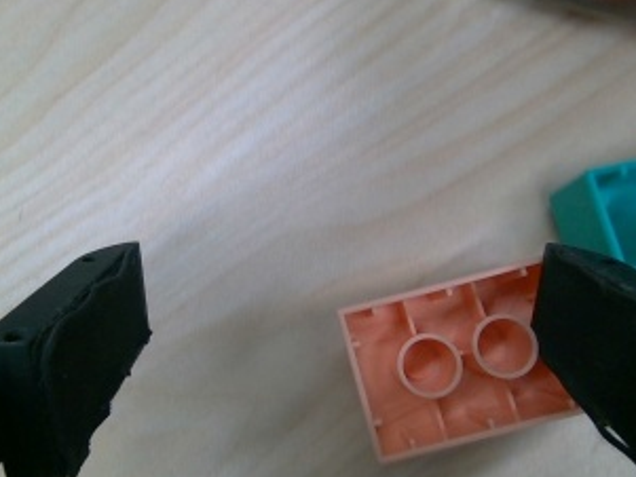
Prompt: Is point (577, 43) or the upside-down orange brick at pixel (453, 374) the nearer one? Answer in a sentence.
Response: Pretty sure it's the upside-down orange brick at pixel (453, 374).

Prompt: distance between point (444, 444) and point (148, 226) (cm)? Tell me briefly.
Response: Close to 9.4 cm.

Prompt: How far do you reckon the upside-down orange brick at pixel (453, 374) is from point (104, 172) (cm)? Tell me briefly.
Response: Around 10.9 cm, point to point.

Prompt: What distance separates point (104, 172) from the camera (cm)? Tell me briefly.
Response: About 13.2 cm.

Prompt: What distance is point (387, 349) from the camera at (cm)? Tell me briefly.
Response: 10.9 cm from the camera.

